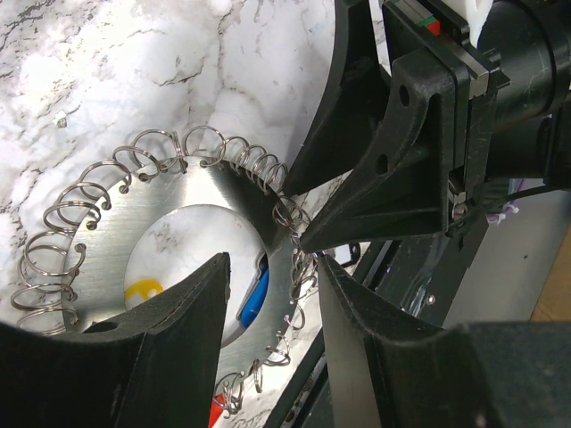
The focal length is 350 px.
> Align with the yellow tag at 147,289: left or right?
left
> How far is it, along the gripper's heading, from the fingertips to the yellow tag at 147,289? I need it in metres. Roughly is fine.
approx. 0.01 metres
